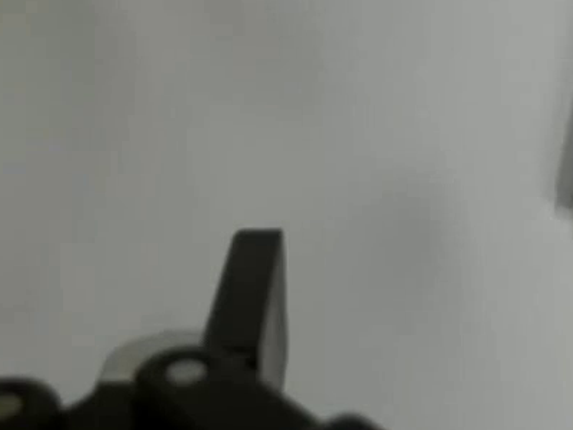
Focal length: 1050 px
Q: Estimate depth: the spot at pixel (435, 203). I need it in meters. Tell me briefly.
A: The range from the camera to the spot at pixel (435, 203) is 0.253 meters.
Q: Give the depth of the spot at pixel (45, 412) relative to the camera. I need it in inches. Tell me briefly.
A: The camera is separated from the spot at pixel (45, 412) by 4.4 inches.
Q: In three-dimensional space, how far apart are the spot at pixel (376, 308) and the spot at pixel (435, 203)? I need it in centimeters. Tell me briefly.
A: The spot at pixel (376, 308) and the spot at pixel (435, 203) are 2.9 centimeters apart.
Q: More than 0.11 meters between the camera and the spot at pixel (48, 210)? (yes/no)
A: Yes
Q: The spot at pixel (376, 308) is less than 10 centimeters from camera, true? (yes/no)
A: No
